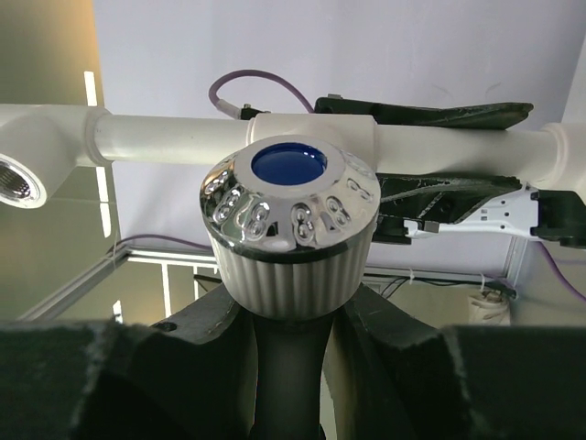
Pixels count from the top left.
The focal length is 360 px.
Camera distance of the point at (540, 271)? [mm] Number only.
697
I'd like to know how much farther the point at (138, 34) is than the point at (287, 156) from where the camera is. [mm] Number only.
649
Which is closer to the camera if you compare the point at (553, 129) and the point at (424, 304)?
point at (553, 129)
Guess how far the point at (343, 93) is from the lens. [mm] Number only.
735
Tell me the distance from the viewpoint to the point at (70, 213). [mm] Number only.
966
